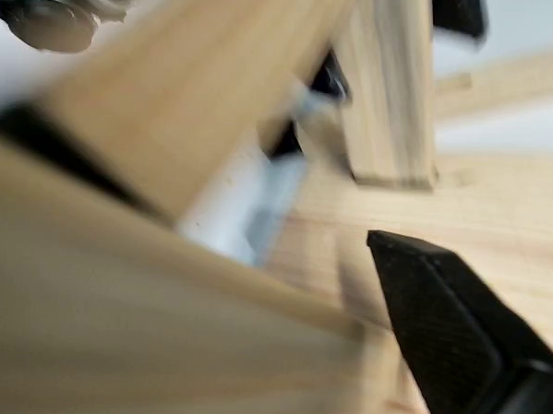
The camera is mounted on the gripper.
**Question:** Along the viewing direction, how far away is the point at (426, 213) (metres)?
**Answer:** 0.143 m.

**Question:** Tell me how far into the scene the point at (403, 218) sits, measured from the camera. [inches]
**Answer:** Close to 5.7 in.

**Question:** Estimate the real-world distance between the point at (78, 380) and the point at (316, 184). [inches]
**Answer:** About 6.4 in apart.

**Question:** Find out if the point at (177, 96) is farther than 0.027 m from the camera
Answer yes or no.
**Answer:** yes

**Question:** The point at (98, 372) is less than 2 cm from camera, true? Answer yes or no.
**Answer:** no

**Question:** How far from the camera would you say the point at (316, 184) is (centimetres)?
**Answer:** Estimated at 18.8 cm.

